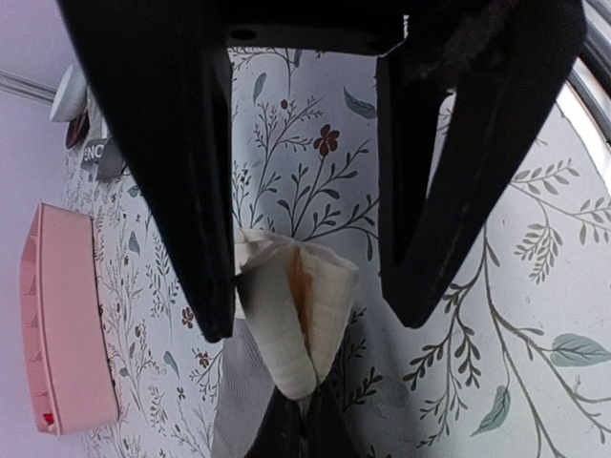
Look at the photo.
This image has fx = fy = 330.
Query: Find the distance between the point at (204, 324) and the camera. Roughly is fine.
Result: Approximately 6 centimeters.
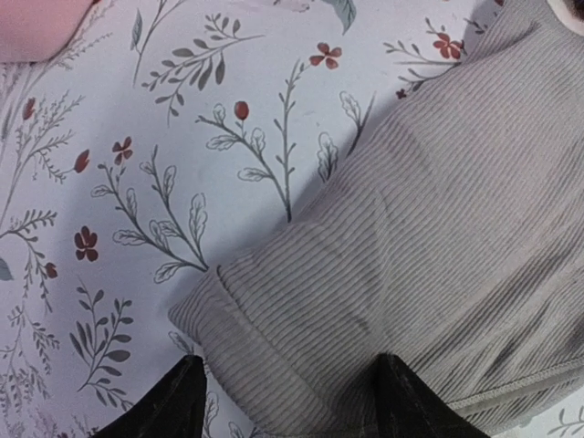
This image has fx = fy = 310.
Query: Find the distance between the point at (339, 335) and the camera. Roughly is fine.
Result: Approximately 9 centimeters.
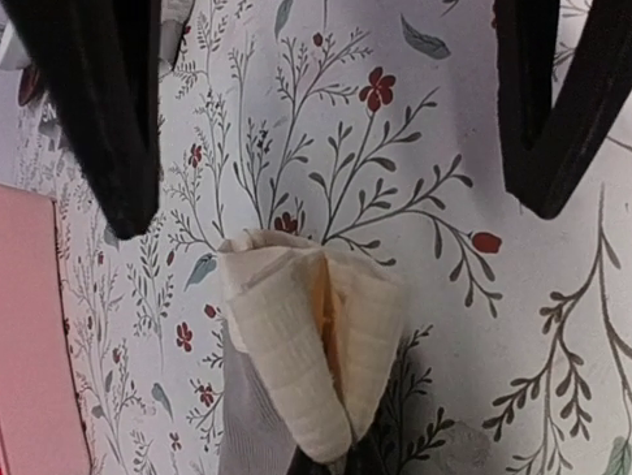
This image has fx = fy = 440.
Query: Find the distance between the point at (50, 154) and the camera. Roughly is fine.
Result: Approximately 45 centimeters.
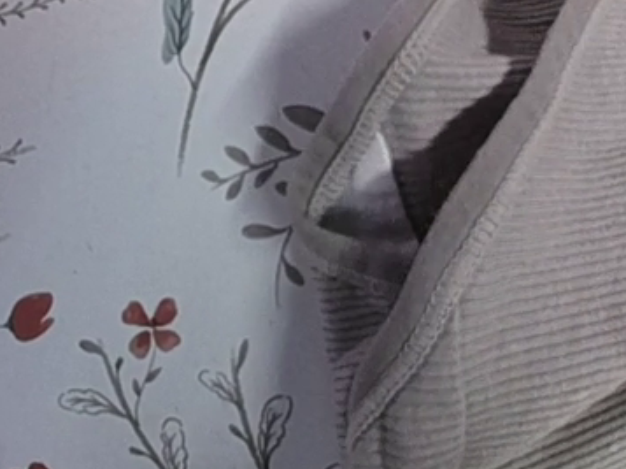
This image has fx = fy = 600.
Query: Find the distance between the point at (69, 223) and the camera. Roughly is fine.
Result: Approximately 11 centimeters.
